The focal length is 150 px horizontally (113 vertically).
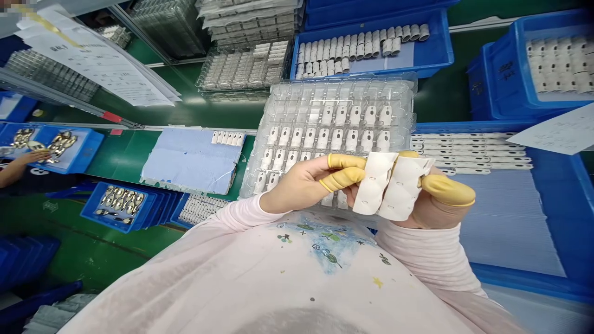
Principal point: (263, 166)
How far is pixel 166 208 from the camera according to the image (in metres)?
1.35

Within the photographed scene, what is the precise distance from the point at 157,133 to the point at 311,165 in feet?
3.54

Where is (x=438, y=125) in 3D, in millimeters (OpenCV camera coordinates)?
(624, -193, 518)

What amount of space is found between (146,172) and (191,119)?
47.57 inches

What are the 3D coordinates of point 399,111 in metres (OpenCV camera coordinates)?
(0.329, -0.176, 0.353)

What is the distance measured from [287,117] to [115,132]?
119.0 cm

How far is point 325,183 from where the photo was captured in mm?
146

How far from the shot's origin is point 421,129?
0.52 meters

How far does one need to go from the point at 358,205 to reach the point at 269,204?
97 mm

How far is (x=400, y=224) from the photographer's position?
0.18 metres

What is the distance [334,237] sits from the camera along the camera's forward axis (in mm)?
215

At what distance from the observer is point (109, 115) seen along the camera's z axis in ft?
2.48

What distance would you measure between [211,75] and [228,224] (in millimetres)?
1014

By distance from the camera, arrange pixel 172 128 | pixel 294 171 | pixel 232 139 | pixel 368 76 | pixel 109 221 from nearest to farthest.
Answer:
1. pixel 294 171
2. pixel 368 76
3. pixel 232 139
4. pixel 172 128
5. pixel 109 221

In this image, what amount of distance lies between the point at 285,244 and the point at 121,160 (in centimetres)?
115.2

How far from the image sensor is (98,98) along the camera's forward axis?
1.09 m

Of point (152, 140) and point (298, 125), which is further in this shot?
point (152, 140)

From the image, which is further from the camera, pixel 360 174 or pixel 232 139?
pixel 232 139

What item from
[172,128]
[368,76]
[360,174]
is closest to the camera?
[360,174]

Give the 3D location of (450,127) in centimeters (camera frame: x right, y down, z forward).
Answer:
(64.9, -18.0, 50.5)

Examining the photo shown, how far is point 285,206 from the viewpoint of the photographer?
170mm

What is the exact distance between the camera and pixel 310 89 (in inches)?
17.12
